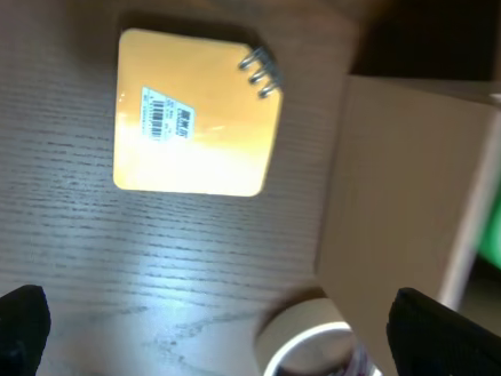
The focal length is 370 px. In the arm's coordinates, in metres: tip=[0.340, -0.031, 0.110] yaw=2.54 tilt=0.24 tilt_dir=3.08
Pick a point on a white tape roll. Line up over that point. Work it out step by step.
White tape roll: at (312, 318)
Going straight down, the gripper lands at: (172, 176)
Error right in the picture ≈ 0.092 m
Error up in the picture ≈ -0.107 m
Picture right, in the arm's axes = (cos(yaw), sin(yaw)) = (cos(2.54), sin(2.54)) = (-0.824, 0.566)
Picture up, in the arm's axes = (-sin(yaw), cos(yaw)) = (-0.566, -0.824)
Move = error right × picture right + error up × picture up = 0.092 × (-0.824, 0.566) + (-0.107) × (-0.566, -0.824) = (-0.015, 0.140) m
Target = tip + move = (0.340, -0.031) + (-0.015, 0.140) = (0.325, 0.109) m
Distance to move = √((-0.015)² + 0.140²) = 0.141 m
Lined up before the move (within 0.02 m)? 0.141 ≥ 0.02, so no
